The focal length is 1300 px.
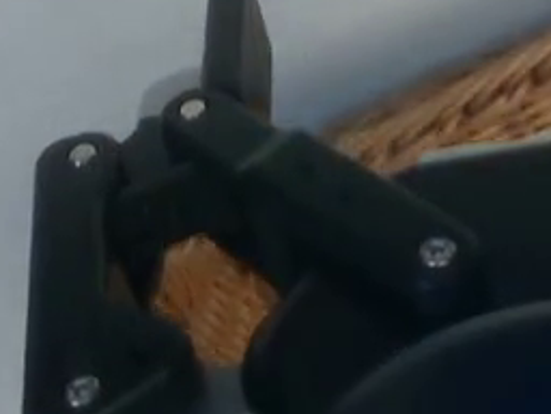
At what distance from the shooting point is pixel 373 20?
1.490ft

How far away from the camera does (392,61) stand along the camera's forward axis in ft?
1.52

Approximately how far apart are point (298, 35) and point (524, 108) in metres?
0.09

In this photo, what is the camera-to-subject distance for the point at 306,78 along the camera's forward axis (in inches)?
18.56

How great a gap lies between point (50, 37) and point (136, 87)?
3.6 centimetres

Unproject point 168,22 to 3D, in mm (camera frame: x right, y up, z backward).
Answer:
(-38, 65, -460)

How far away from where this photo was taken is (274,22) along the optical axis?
45.7 centimetres

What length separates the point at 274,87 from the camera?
1.556 ft

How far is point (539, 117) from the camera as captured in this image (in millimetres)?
463

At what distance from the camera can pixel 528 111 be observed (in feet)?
1.51

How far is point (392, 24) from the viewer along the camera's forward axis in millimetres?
455

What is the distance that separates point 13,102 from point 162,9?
7.1 cm

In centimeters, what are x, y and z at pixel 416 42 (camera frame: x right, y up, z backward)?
(5.0, 5.8, -45.9)

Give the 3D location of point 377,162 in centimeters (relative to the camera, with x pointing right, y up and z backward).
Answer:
(3.3, 1.4, -42.2)

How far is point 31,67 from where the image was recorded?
476 mm
